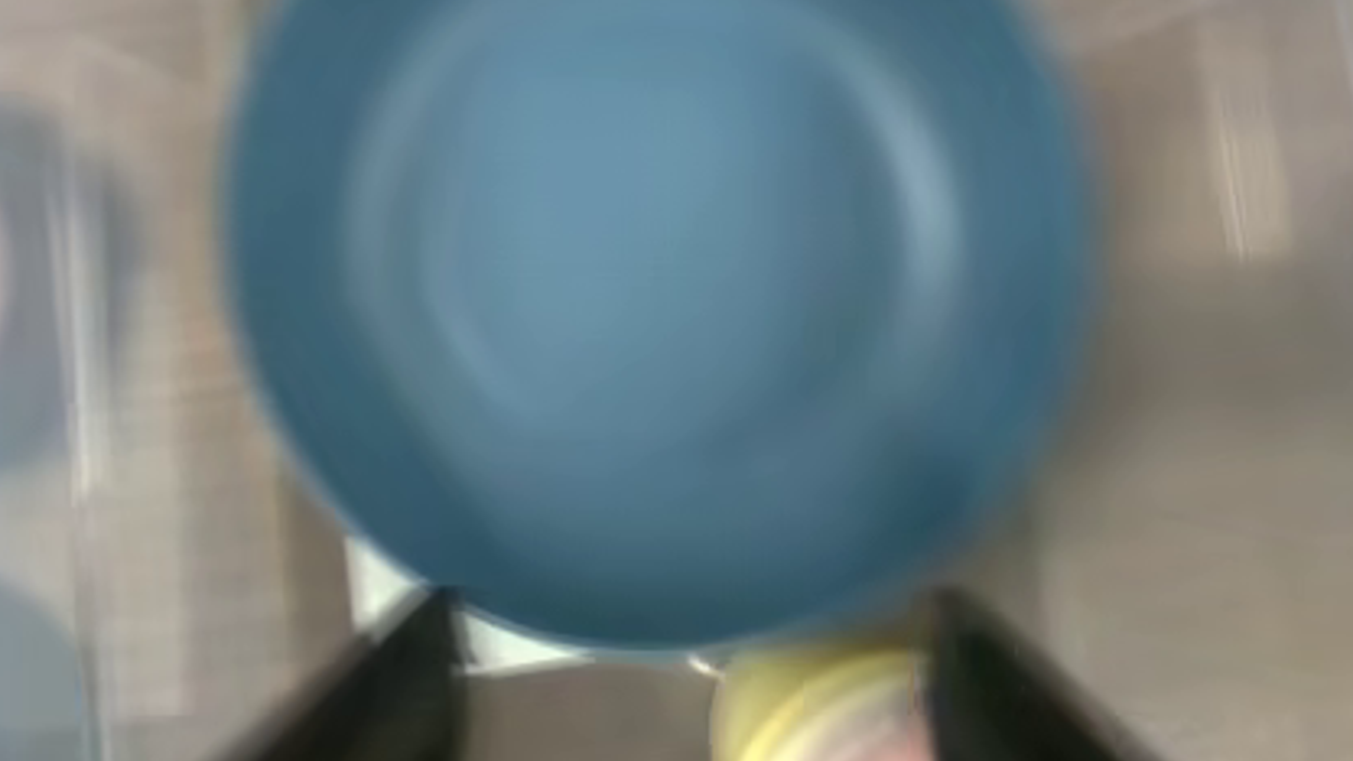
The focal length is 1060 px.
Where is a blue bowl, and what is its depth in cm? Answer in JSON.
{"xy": [658, 193], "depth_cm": 29.2}
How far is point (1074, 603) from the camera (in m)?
0.323
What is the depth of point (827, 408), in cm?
28.2
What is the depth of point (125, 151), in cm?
30.0
